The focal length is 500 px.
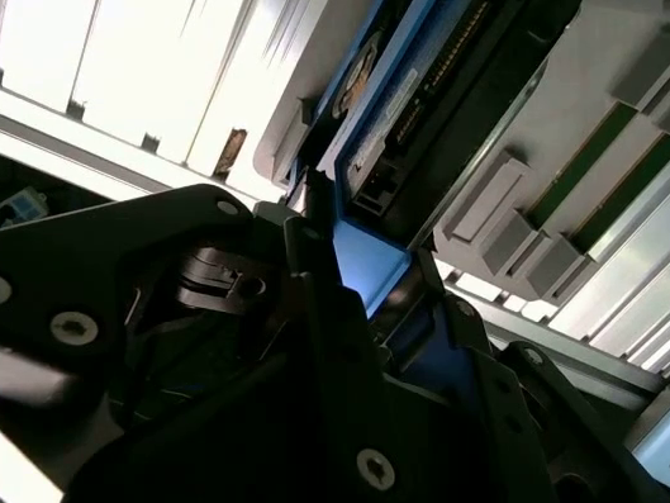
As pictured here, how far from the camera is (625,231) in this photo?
316 millimetres

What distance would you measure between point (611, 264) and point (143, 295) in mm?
320

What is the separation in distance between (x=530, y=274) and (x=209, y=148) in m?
0.205

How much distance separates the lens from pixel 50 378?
0.060m

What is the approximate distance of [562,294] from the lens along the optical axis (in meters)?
0.301

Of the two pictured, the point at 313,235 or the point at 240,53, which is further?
the point at 240,53

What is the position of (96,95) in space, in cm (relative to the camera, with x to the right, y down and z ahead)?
(-12.2, -8.0, 25.3)

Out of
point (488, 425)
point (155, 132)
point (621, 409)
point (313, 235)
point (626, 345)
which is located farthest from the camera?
point (621, 409)

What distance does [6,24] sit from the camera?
0.233 metres

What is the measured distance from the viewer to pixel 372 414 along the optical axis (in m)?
0.071

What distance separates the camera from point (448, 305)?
119 millimetres

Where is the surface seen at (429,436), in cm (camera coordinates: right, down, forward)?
(1.5, 3.0, 8.1)

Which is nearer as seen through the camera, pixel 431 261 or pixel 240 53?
pixel 431 261

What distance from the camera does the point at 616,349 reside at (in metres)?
0.368

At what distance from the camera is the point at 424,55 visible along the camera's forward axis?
12.5 centimetres

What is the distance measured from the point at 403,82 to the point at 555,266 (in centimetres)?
20.9

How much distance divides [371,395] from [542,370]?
59 millimetres

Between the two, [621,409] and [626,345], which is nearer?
[626,345]

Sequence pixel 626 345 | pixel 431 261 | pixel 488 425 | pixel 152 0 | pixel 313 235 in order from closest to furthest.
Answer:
pixel 488 425 < pixel 313 235 < pixel 431 261 < pixel 152 0 < pixel 626 345

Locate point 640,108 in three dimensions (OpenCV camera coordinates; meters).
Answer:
(0.152, -0.071, 0.251)

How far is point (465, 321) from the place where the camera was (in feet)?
0.383

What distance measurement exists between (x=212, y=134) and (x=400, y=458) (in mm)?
233

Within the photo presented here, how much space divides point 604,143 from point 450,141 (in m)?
0.195
